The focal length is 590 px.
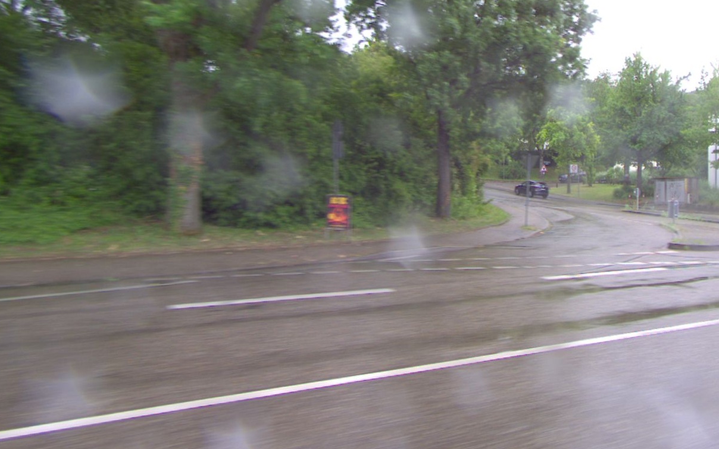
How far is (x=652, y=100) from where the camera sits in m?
45.4

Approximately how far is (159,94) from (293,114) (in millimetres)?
3818

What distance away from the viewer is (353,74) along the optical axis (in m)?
25.5

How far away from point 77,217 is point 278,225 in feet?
17.2

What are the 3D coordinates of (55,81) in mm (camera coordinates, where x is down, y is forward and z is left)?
(-3906, 17479, 8441)

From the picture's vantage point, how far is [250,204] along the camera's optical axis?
17.8 m

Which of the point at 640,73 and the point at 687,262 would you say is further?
the point at 640,73

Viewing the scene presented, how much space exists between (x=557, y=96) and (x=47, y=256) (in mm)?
17319

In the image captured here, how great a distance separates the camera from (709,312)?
6.61m

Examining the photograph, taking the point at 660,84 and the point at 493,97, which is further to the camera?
the point at 660,84

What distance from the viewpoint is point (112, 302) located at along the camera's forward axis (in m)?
16.9

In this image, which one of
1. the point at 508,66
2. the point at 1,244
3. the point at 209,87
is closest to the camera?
the point at 1,244

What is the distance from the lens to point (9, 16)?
57.5ft

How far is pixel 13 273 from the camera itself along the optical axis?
1058 centimetres

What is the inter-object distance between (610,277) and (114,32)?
18.0 meters

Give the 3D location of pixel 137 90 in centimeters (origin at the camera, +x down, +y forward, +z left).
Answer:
(-358, 1689, 606)

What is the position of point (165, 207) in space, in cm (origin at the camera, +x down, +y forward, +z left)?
(-50, 1769, 548)

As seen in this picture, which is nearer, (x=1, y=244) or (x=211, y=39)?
(x=1, y=244)

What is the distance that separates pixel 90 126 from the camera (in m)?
18.6

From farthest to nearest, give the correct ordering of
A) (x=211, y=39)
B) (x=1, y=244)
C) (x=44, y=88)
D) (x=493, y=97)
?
(x=493, y=97) > (x=44, y=88) > (x=211, y=39) > (x=1, y=244)

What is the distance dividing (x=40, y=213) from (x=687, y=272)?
14.1 metres

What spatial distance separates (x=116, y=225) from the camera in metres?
15.7

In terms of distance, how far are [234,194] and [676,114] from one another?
43.2 metres
